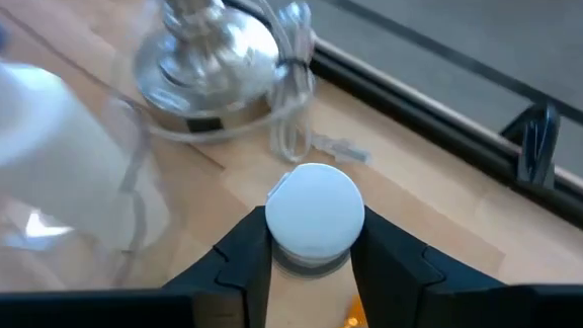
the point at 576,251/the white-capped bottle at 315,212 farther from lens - The point at 576,251.
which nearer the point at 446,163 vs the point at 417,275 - The point at 417,275.
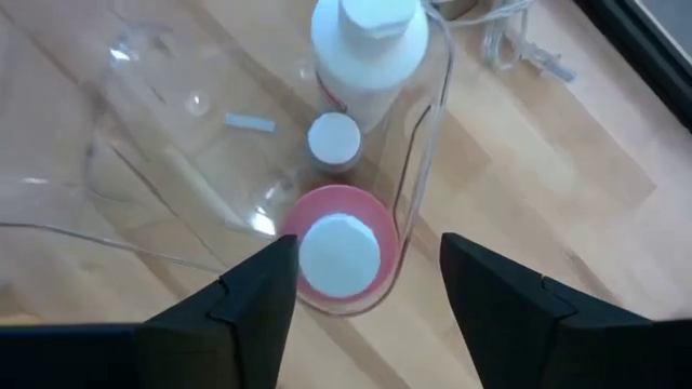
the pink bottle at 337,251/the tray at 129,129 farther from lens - The tray.
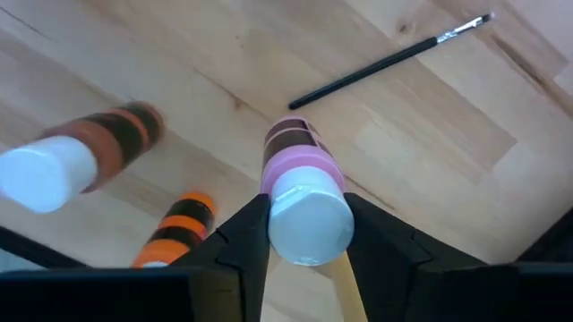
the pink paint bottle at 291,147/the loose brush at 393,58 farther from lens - The loose brush.
